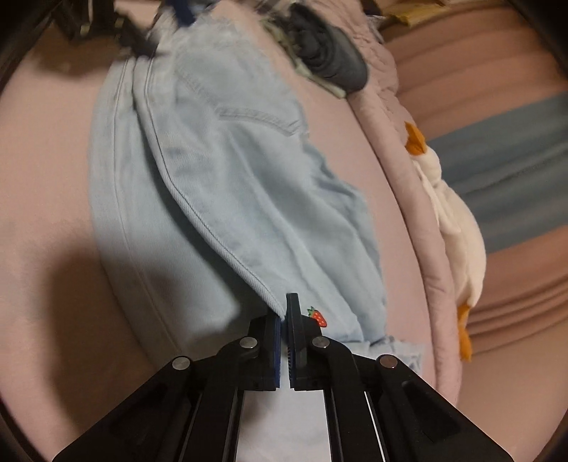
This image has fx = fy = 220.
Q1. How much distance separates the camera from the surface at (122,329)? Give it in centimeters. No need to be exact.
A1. 7

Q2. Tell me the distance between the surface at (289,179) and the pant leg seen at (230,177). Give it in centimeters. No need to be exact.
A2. 4

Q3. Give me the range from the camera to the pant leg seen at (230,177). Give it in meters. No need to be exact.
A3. 0.12

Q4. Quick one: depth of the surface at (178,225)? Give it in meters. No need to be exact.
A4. 0.10

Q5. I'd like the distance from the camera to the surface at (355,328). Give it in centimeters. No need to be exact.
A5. 16

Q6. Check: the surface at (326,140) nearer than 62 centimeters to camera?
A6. Yes

